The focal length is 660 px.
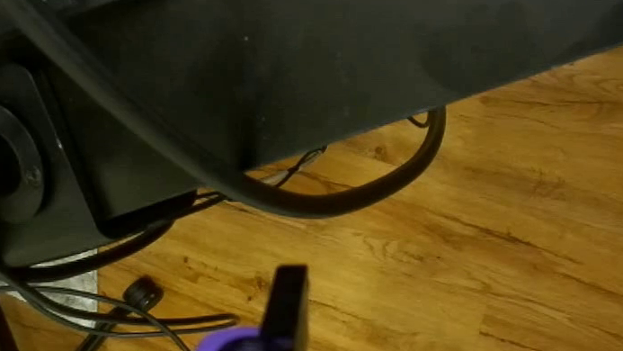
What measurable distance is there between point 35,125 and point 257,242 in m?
0.91

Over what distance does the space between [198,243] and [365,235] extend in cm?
35.3

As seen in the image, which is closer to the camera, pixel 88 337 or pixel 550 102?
pixel 550 102

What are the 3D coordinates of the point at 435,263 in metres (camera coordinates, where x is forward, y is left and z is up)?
(1.031, -0.198, -0.140)

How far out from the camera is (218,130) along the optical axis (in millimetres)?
261

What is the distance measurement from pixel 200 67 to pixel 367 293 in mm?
897

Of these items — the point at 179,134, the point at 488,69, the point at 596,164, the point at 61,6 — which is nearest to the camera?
the point at 488,69

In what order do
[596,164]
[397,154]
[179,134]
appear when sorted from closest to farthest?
[179,134] → [596,164] → [397,154]

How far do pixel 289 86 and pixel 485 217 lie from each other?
2.578 ft

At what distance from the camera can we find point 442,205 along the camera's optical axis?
1.00 m

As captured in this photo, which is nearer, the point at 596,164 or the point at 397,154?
the point at 596,164

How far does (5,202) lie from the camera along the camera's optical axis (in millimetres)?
318

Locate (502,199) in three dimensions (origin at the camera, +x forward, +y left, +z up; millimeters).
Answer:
(951, -282, -35)

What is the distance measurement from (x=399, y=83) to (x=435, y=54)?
16 mm

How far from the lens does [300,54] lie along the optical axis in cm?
23.3

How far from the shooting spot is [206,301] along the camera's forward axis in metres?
1.29

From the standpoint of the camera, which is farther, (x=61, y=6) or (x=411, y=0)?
(x=61, y=6)

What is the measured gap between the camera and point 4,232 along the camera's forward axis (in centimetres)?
33.3

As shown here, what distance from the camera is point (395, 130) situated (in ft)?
3.29

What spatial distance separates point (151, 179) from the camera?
0.29 m

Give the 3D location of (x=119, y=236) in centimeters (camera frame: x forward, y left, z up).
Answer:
(30.8, 8.7, -2.8)

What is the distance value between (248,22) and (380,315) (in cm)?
92.8

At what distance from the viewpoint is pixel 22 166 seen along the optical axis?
30.6 centimetres
